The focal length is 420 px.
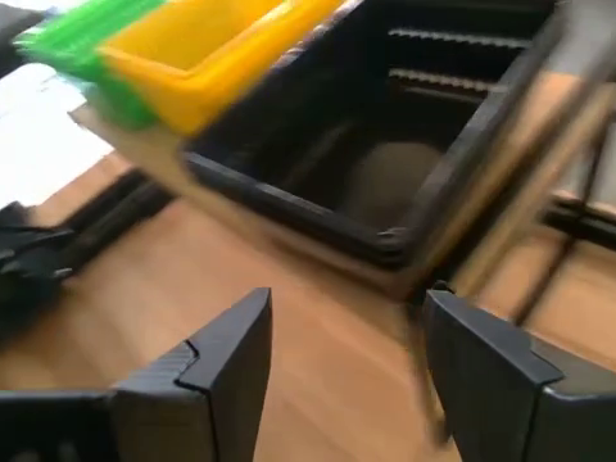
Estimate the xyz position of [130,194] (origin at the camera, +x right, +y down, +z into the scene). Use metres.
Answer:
(-0.226, -0.047, 0.529)

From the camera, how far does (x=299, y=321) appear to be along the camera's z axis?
1.194 feet

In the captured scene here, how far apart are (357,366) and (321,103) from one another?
0.657 ft

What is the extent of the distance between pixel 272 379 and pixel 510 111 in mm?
265

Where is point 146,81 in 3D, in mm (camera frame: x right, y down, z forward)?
(-99, -92, 255)

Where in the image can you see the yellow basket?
(207, 51)

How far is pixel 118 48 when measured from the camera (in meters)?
0.288

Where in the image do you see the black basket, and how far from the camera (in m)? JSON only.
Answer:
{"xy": [407, 122], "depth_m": 0.246}

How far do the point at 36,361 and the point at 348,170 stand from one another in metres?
0.380

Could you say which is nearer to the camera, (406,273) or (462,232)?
(406,273)

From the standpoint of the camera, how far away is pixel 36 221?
555 mm

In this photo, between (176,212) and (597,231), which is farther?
(176,212)

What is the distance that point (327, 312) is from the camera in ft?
1.187

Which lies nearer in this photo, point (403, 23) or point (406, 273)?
point (406, 273)

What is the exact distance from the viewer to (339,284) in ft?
0.633

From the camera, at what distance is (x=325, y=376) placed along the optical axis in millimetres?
324

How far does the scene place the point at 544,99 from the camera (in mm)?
232

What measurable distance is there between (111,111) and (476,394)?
35.3 cm

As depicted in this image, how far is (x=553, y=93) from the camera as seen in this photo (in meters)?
0.234
